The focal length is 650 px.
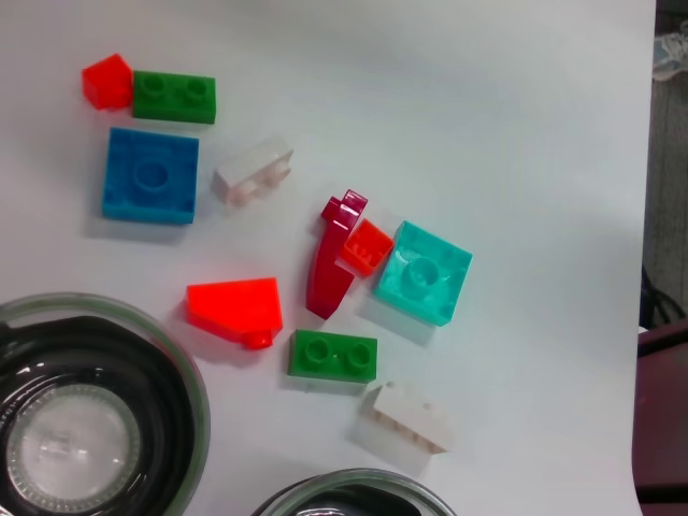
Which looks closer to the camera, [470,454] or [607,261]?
[470,454]

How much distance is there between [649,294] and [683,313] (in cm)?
8.2

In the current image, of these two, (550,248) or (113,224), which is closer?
(113,224)

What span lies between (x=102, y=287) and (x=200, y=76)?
98mm

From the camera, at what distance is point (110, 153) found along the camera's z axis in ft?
0.787

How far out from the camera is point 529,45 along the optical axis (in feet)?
1.081

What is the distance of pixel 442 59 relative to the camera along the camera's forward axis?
12.26 inches

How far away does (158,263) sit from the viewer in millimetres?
242

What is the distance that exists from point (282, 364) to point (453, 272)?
0.256 ft

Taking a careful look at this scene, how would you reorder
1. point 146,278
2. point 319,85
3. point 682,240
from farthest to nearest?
1. point 682,240
2. point 319,85
3. point 146,278

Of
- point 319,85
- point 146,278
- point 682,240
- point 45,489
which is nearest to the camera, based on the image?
point 45,489

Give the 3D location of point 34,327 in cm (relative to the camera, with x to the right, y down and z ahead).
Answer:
(-9.7, 2.1, 21.3)

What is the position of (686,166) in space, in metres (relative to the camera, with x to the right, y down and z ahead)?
(0.728, -0.201, 1.381)

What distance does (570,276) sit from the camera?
11.38 inches

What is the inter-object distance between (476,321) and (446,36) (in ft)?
0.466

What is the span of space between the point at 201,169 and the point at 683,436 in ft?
1.678

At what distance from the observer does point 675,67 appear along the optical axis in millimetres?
1436

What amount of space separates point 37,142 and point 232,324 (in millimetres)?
101

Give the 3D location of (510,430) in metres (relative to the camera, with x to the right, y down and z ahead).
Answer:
(0.067, 0.066, 0.257)

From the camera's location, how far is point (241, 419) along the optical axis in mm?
231

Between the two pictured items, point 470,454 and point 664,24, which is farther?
point 664,24

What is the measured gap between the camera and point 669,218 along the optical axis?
1.319 m

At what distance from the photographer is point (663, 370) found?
2.062 ft
